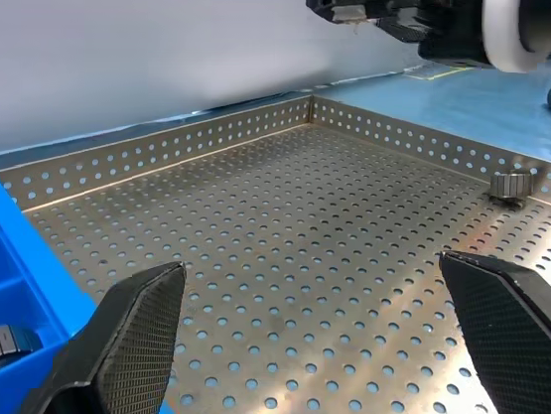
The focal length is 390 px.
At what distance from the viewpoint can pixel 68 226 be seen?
0.338 metres

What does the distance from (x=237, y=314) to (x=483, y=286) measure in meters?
0.195

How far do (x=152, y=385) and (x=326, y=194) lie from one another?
335 millimetres

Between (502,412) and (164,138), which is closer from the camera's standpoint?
(502,412)

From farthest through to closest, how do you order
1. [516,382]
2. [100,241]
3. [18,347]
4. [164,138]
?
1. [164,138]
2. [100,241]
3. [18,347]
4. [516,382]

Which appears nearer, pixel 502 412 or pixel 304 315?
pixel 502 412

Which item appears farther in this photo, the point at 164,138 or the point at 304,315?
the point at 164,138

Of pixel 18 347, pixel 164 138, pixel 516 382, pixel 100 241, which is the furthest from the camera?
pixel 164 138

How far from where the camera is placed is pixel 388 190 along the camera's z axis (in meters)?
0.413

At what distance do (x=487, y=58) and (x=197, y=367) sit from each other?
0.243 metres

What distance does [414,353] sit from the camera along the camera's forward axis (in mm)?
235

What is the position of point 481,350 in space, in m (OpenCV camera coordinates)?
(0.046, 0.032, 0.085)

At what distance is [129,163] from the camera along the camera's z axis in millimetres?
414

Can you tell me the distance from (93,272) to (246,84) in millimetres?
434

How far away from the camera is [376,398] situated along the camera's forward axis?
0.685 ft

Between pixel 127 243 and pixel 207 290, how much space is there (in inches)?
3.61

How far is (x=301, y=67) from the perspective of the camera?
70.1 centimetres

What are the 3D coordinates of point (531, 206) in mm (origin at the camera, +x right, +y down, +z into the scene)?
(262, -1, 394)

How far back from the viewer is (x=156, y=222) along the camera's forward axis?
13.67 inches

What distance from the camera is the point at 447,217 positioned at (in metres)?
0.371

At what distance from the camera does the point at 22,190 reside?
352mm

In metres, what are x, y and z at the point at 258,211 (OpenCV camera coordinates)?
(-0.015, 0.005, 0.367)

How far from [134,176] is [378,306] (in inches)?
11.39
